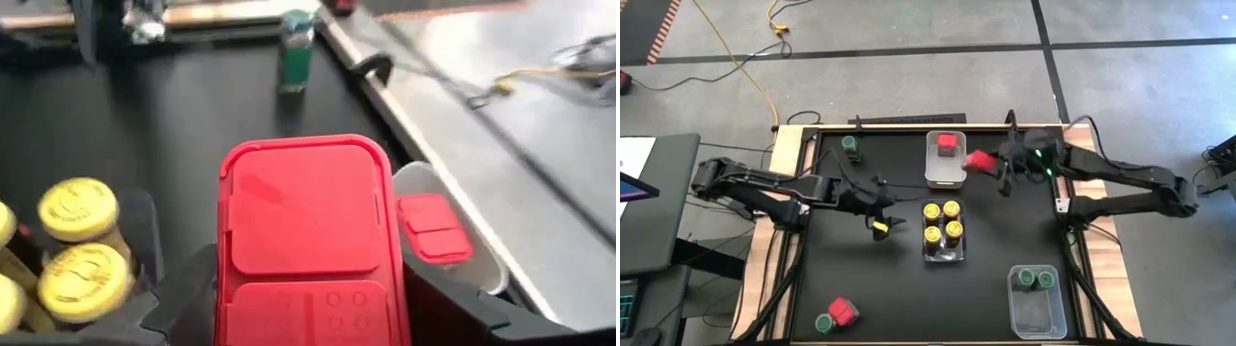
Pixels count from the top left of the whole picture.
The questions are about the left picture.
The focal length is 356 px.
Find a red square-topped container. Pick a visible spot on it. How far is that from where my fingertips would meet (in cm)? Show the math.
Where the fingertips would meet: pixel (302, 259), depth ≈ 10.9 cm
Red square-topped container: pixel (304, 258), depth ≈ 8.6 cm
Forward = object depth − fingertip depth = 8.6 − 10.9 = -2.3 cm
Right of the fingertips ≈ -0.2 cm
Down from the fingertips ≈ -0.4 cm
Total distance = √(forward² + right² + down²) = √((-2.3)² + (-0.2)² + (-0.4)²) = 2.3 cm
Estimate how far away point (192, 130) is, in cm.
49.1
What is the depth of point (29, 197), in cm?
39.6
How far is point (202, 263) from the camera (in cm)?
8.9
